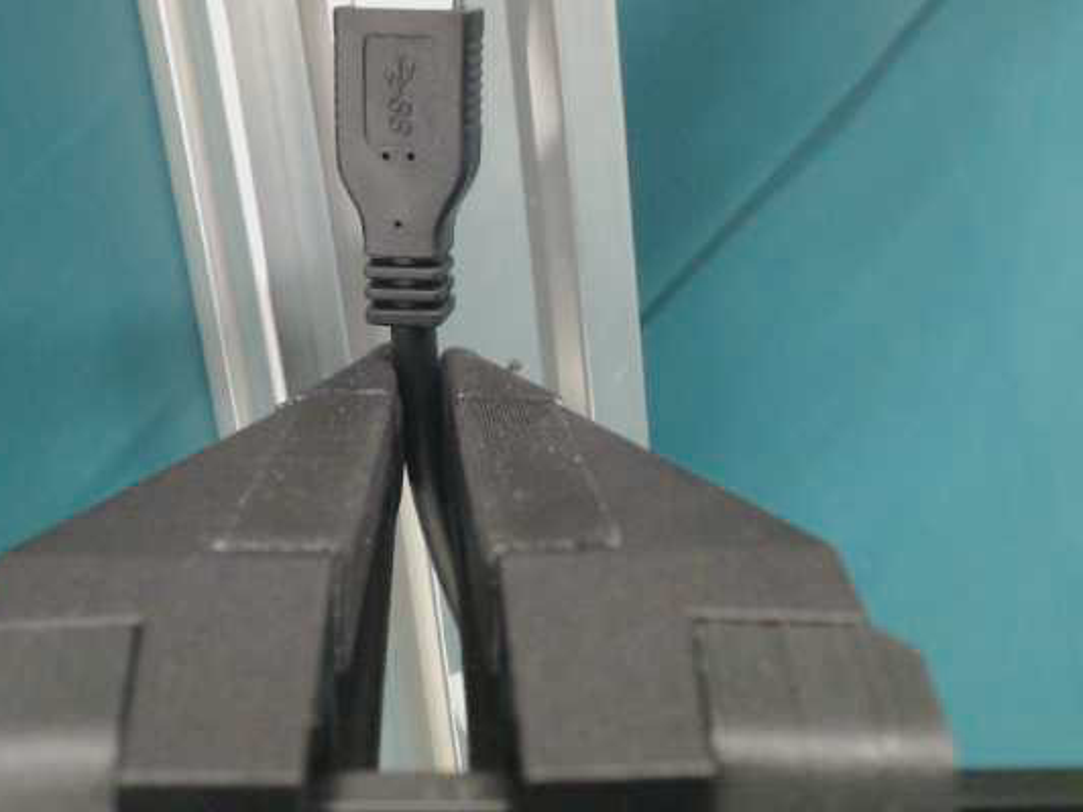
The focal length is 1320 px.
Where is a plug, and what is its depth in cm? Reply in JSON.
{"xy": [406, 37], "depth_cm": 14.2}
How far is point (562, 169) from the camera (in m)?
0.189
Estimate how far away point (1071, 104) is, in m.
0.282
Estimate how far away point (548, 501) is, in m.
0.096
